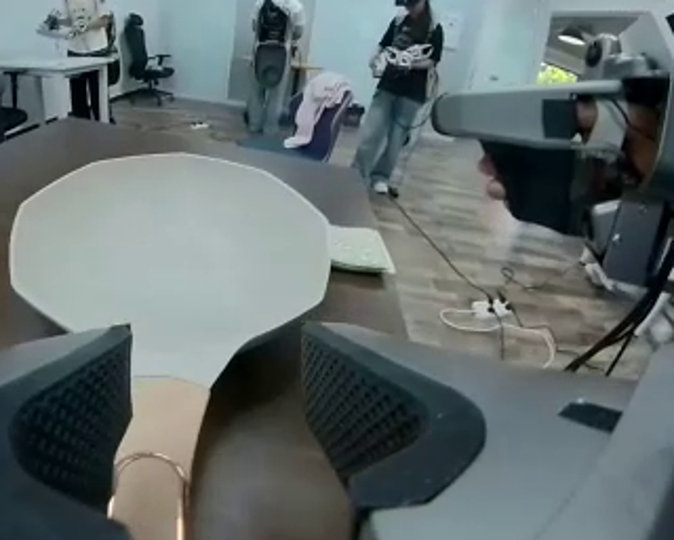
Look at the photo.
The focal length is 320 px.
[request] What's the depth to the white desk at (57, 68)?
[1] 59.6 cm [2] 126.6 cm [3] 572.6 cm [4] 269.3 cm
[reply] 2
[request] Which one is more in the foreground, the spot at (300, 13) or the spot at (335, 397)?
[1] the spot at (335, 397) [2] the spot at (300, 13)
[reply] 1
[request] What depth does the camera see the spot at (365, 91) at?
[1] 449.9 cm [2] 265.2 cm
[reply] 1
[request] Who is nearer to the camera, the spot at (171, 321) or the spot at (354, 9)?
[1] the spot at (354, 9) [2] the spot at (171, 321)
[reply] 2
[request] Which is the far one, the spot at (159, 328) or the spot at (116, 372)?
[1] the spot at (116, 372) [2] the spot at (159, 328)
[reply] 2
